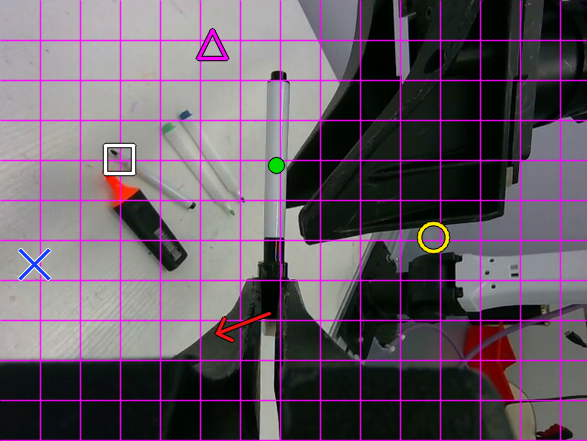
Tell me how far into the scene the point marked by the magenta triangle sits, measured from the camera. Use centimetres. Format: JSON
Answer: {"answer_cm": 41.0}
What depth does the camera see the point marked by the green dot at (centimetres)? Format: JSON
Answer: {"answer_cm": 15.0}
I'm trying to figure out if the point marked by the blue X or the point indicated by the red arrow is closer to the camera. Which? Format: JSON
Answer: {"answer": "point indicated by the red arrow"}
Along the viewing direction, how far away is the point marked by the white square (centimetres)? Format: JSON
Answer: {"answer_cm": 30.2}
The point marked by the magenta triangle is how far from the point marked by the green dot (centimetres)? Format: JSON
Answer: {"answer_cm": 33.0}
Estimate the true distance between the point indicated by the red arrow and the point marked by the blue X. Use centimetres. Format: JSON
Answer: {"answer_cm": 22.4}
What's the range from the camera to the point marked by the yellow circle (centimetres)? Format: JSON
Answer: {"answer_cm": 81.6}
